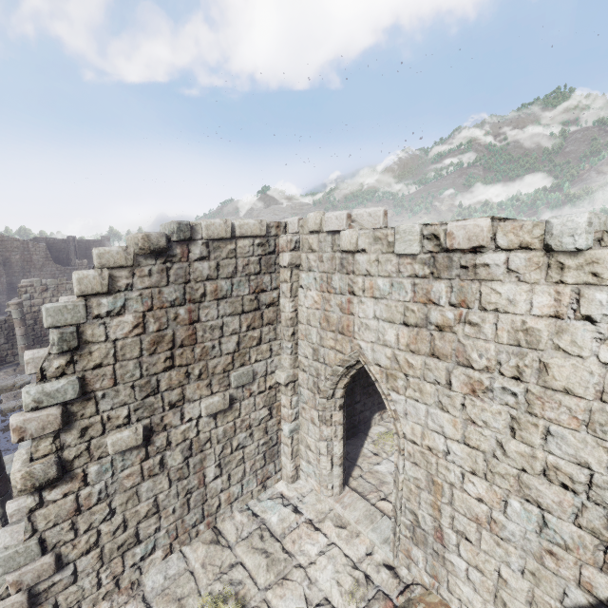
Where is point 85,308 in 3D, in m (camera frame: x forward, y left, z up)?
(5.02, 3.60, -0.07)

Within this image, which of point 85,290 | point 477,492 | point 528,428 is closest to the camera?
point 528,428

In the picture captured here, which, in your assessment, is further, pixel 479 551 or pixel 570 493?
pixel 479 551

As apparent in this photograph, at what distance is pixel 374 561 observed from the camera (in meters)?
6.15

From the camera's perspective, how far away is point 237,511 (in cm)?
745

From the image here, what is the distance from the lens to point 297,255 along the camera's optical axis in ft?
23.1

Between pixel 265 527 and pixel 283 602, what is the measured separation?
61.3 inches

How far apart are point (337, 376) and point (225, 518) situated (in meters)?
4.47

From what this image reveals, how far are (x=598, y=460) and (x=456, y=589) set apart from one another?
11.8ft

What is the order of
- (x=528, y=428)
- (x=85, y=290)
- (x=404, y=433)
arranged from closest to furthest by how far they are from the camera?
(x=528, y=428)
(x=85, y=290)
(x=404, y=433)

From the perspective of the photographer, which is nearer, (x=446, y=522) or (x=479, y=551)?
(x=479, y=551)

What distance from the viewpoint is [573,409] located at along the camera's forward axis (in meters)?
3.54

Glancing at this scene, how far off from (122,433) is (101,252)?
3.27 meters

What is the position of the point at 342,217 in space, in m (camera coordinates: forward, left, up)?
(5.79, -0.73, 1.66)

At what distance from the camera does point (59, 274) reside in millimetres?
44938

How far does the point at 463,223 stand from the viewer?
164 inches

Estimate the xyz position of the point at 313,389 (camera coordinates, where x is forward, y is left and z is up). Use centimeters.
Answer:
(730, -22, -206)

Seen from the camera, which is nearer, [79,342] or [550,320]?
[550,320]

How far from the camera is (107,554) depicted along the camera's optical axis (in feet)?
18.6

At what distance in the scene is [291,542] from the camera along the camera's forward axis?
6.60 metres

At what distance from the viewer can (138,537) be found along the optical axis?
5.99 meters

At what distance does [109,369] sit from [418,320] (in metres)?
5.36

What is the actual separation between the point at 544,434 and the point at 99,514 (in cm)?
727
